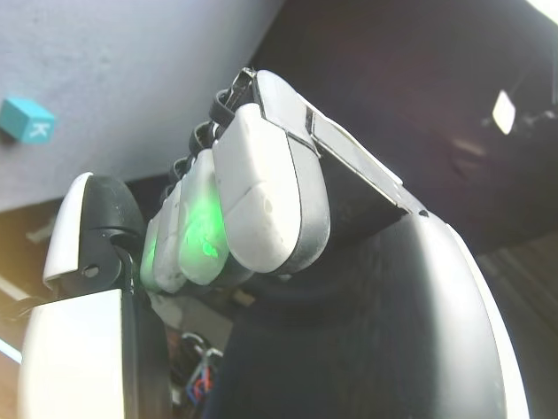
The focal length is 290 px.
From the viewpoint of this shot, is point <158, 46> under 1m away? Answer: Yes
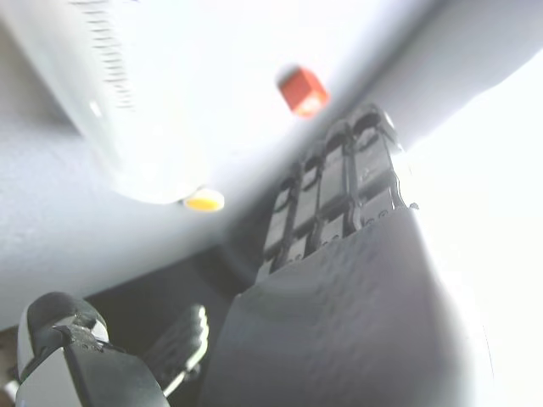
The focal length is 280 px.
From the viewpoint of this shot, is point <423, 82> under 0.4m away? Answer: Yes
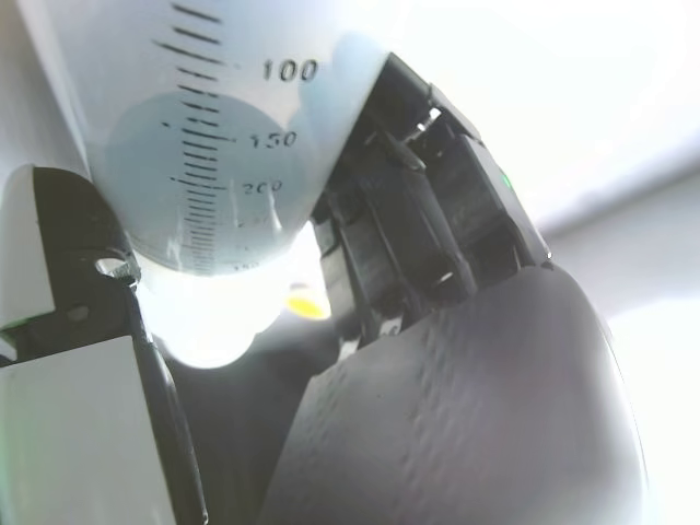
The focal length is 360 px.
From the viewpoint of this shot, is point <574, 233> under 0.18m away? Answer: No
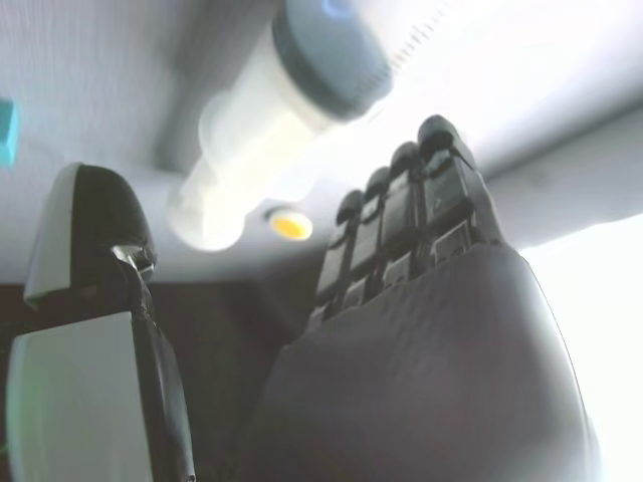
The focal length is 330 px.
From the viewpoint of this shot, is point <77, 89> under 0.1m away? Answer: No
